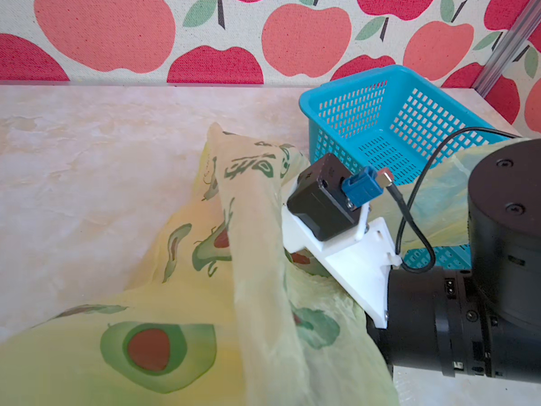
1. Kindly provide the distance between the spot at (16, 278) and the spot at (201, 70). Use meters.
Around 0.413 meters, point to point.
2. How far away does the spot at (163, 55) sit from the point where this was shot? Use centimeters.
Roughly 53.6 centimeters from the viewpoint.
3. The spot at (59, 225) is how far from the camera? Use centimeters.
Its depth is about 35.0 centimeters.
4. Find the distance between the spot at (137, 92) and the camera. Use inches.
20.0 inches, roughly.
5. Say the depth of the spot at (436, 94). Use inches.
Roughly 18.7 inches from the viewpoint.
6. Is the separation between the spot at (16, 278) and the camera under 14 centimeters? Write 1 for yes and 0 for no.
0
